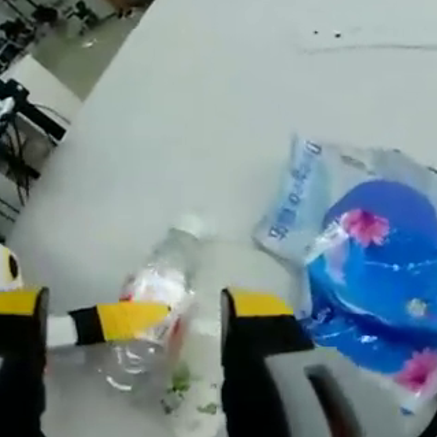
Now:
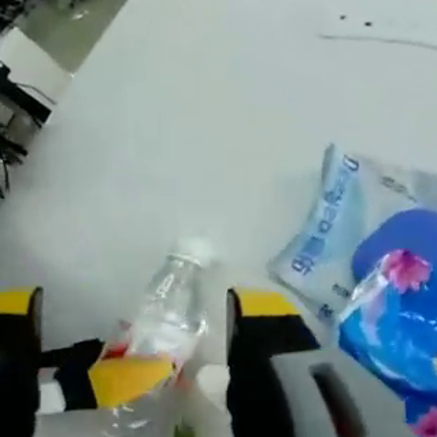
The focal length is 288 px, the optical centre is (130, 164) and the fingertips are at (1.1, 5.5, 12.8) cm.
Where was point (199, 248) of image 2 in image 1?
[193, 222]
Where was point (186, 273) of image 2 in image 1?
[184, 241]
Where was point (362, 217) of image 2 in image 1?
[327, 190]
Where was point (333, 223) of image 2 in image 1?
[302, 198]
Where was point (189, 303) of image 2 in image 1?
[186, 265]
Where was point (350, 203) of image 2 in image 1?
[315, 180]
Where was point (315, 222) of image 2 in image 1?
[285, 195]
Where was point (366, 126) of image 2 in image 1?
[333, 120]
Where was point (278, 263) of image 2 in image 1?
[258, 231]
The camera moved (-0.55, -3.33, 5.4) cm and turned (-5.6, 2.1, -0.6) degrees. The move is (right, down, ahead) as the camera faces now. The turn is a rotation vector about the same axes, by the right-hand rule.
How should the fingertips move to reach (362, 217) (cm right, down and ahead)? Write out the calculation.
Same point in image 1: (327, 190)
Lens distortion: too large to triangulate
Estimated depth: about 14.6 cm
Right of the camera: about 15.7 cm
Down from the camera: about 3.5 cm
From the fingertips = (right, down, depth) - fingertips = (15.7, 3.5, 14.6) - (1.1, 5.5, 12.8) = (14.6, -2.0, 1.8) cm
Is that point where the fingertips would close? no
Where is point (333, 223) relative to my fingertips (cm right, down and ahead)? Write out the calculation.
Same point in image 1: (302, 198)
Lens distortion: too large to triangulate
Estimated depth: about 15.8 cm
Right of the camera: about 13.9 cm
Down from the camera: about 4.0 cm
From the fingertips = (right, down, depth) - fingertips = (13.9, 4.0, 15.8) - (1.1, 5.5, 12.8) = (12.8, -1.5, 3.0) cm
Is that point where the fingertips would close? no
